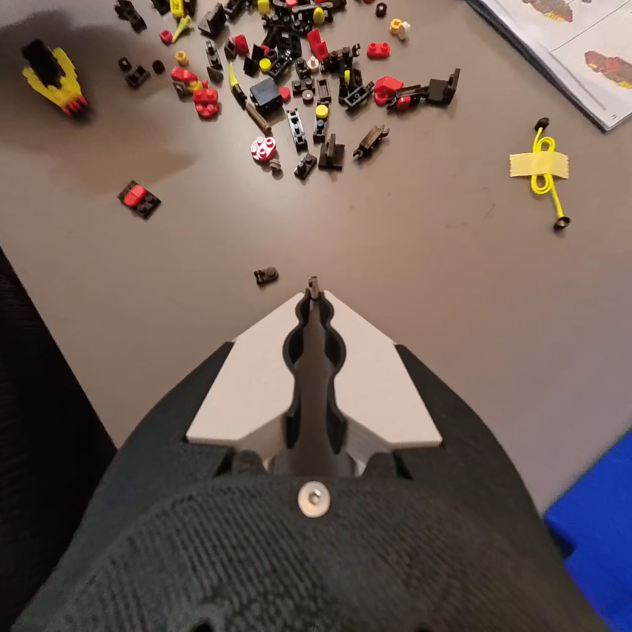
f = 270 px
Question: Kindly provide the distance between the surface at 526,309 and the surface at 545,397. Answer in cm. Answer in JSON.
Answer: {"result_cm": 5.0}

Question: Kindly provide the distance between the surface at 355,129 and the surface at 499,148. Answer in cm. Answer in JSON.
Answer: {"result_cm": 9.4}

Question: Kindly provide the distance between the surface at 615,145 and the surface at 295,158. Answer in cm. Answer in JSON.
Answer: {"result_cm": 20.2}

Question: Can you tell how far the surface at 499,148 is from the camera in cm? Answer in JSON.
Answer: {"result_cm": 17.1}

